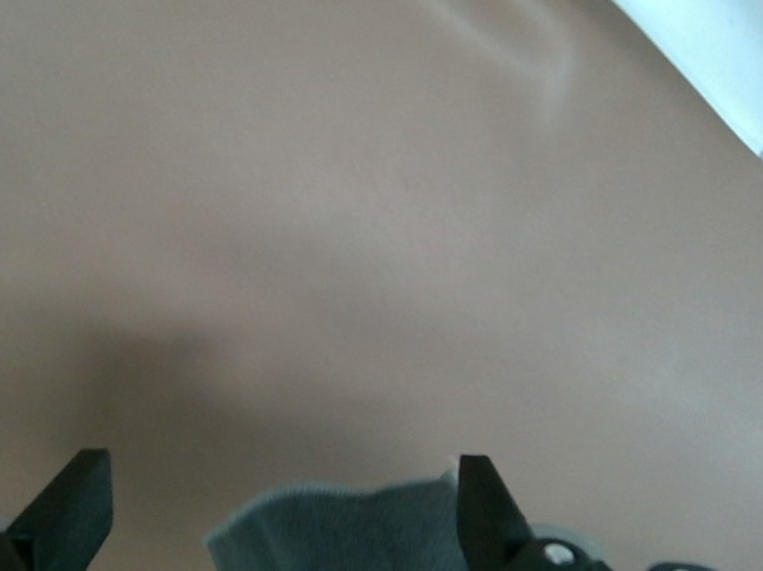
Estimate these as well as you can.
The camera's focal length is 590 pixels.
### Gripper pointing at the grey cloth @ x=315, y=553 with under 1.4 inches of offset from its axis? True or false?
false

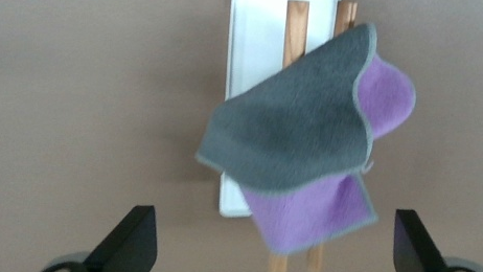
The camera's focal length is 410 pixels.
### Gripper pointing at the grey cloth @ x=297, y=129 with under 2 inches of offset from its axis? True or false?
true

